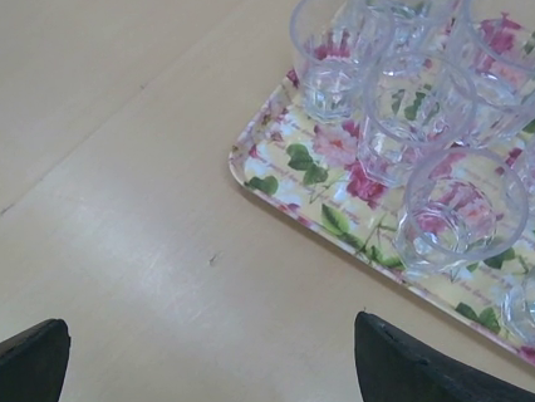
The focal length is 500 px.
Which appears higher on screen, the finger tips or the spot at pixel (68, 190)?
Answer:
In the picture, the spot at pixel (68, 190) appears higher than the finger tips.
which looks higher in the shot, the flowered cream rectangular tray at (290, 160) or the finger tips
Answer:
In the shot, the flowered cream rectangular tray at (290, 160) appears higher than the finger tips.
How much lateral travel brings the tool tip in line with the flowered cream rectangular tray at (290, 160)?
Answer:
The side-to-side move that centers the gripper on the flowered cream rectangular tray is 5.1 centimetres right.
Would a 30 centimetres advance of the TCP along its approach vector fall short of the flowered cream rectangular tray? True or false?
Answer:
false
